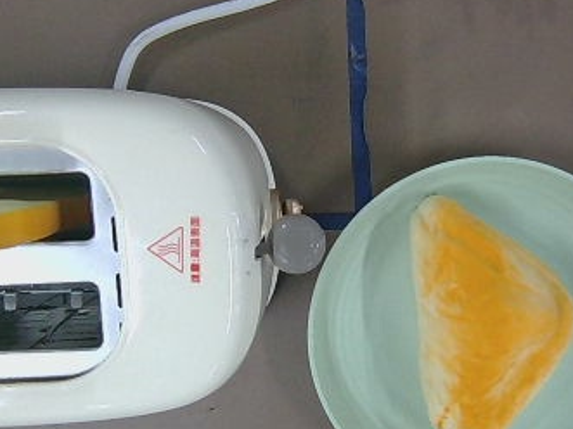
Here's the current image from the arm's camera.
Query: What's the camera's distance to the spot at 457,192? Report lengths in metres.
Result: 0.446 m
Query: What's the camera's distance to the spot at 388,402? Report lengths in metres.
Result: 0.464 m
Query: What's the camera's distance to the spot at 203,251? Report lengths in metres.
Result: 0.302 m
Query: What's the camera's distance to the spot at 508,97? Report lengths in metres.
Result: 0.453 m
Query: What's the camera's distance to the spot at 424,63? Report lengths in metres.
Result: 0.453 m
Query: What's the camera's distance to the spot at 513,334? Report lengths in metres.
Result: 0.417 m
